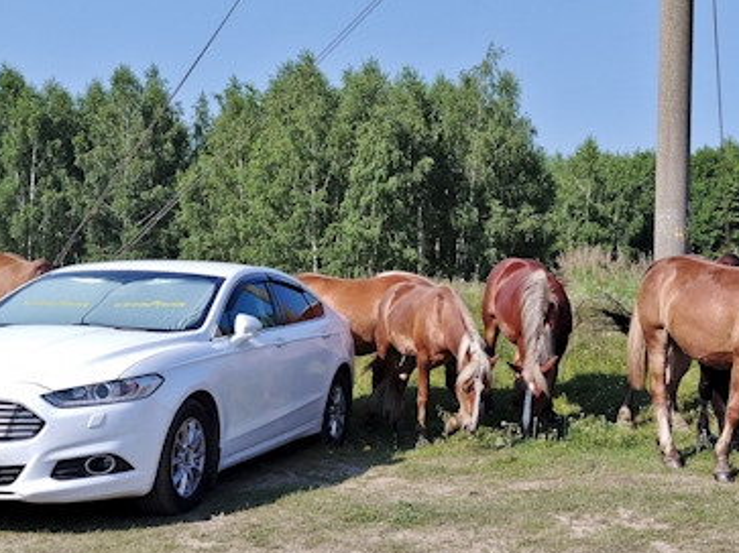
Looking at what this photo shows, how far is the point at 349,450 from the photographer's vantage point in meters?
9.73

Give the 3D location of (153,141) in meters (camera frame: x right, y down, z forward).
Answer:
(-13.22, -8.46, 66.59)

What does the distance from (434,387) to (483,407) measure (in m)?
2.68

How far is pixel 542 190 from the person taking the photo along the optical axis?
56.7 metres

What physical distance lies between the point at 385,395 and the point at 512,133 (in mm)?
46719

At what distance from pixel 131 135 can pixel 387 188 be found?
2221cm

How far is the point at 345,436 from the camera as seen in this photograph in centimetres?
992

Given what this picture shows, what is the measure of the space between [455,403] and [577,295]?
668 centimetres

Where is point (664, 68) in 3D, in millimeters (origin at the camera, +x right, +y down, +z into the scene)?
(3006, -2133, 10215)

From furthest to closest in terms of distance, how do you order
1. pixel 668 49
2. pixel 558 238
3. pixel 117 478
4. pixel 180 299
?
1. pixel 558 238
2. pixel 668 49
3. pixel 180 299
4. pixel 117 478

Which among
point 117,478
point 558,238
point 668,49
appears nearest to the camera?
point 117,478

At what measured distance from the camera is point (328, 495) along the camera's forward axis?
7.78 meters

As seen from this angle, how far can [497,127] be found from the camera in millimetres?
55922

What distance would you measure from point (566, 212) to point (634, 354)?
231 feet

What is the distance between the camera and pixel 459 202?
5549 cm

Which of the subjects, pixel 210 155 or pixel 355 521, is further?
pixel 210 155

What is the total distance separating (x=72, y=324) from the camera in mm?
7860

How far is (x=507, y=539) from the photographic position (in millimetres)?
6368

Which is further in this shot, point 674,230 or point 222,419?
point 674,230

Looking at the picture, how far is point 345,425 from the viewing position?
9.90 m

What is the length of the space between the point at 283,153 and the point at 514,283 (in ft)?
142

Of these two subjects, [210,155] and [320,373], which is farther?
[210,155]

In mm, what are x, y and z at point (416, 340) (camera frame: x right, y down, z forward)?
(455, 607, 9872)
